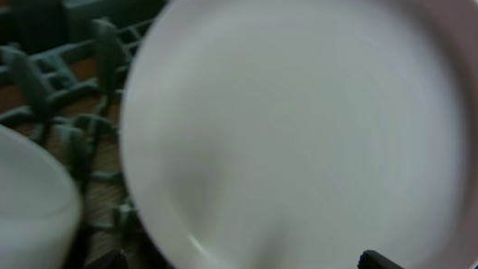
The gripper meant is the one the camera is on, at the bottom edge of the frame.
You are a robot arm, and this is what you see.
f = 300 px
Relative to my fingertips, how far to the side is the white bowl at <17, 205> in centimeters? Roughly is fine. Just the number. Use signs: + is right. -9
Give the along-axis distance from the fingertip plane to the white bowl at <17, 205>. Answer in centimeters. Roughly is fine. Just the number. 3
